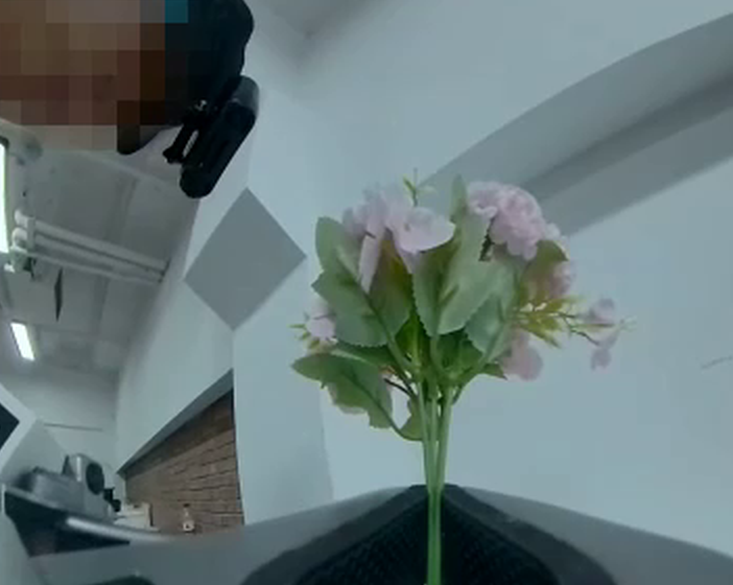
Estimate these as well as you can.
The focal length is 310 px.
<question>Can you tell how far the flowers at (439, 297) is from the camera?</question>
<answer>11.7 centimetres</answer>
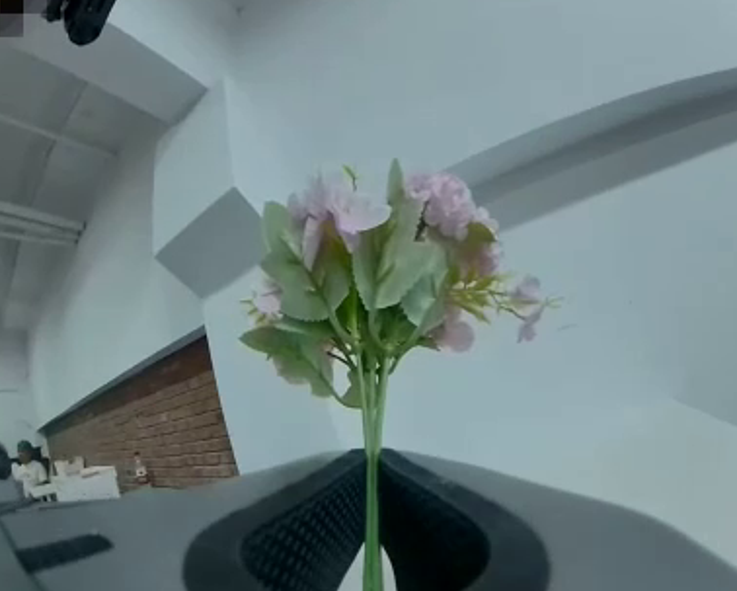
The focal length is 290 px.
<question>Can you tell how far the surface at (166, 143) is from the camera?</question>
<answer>89.6 centimetres</answer>
